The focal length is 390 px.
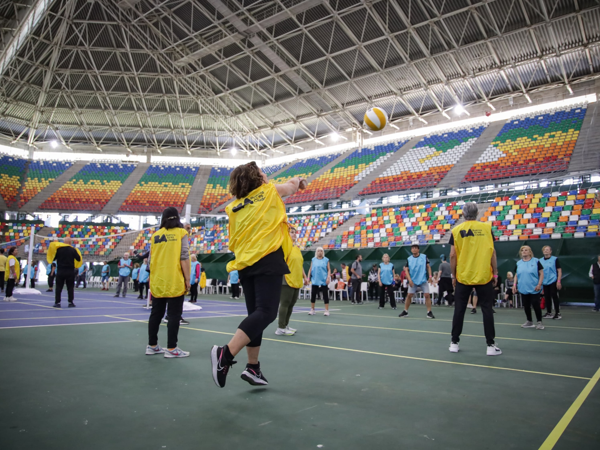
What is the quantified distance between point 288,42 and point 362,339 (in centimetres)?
2519

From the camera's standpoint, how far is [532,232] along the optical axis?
18242 millimetres

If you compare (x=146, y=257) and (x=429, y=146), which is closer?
(x=146, y=257)

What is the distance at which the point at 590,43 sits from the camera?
23.3 metres

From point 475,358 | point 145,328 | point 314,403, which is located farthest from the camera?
point 145,328

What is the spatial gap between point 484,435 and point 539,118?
32104 mm

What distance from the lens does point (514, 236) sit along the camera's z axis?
59.1 feet

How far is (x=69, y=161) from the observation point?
41.8 metres

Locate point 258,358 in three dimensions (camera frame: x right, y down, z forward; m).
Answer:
(-0.47, 1.53, 4.50)

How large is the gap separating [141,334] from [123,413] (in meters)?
3.74

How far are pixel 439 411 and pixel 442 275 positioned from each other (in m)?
10.0

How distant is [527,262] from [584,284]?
8552mm

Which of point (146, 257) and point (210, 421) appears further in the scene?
point (146, 257)

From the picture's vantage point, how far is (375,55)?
2696cm

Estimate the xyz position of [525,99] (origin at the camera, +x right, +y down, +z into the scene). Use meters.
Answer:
(17.30, -9.65, 30.35)

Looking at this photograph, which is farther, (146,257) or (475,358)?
(146,257)

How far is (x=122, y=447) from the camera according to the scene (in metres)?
2.04

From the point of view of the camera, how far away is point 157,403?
2781 mm

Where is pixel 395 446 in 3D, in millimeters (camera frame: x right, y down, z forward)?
(510, 1185, 2112)

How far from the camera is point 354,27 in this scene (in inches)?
979

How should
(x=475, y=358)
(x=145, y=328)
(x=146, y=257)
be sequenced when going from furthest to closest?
(x=146, y=257)
(x=145, y=328)
(x=475, y=358)

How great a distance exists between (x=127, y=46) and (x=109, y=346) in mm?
28210

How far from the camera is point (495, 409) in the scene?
275cm
